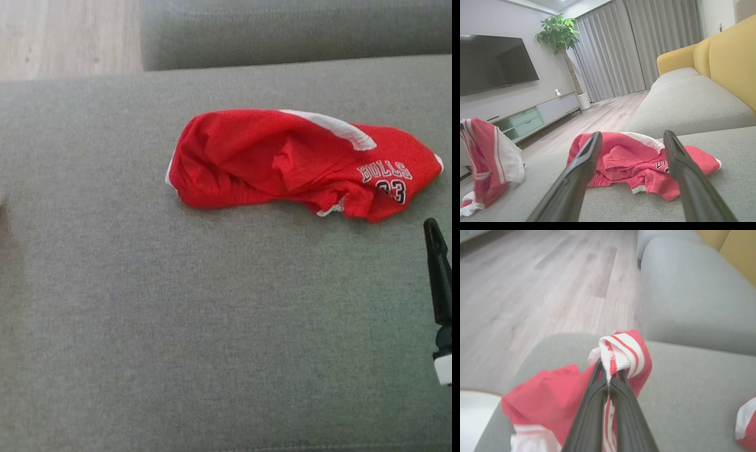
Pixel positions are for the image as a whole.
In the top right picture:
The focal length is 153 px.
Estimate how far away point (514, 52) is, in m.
2.394
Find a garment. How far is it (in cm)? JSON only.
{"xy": [485, 161], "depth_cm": 37.8}
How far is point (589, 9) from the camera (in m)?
3.483
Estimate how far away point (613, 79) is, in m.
4.049
